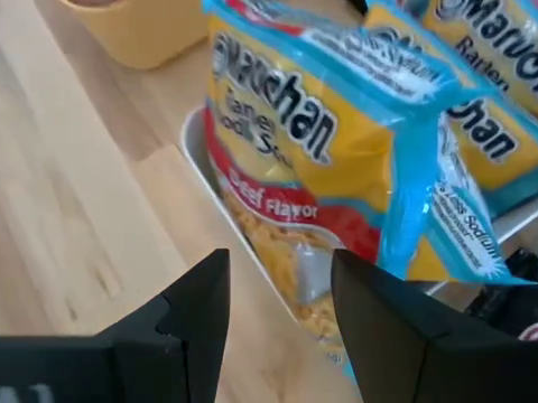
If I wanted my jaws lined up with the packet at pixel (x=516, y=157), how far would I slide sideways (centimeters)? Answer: 10.8 to the right
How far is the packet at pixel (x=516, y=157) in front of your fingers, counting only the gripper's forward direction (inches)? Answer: 2.4
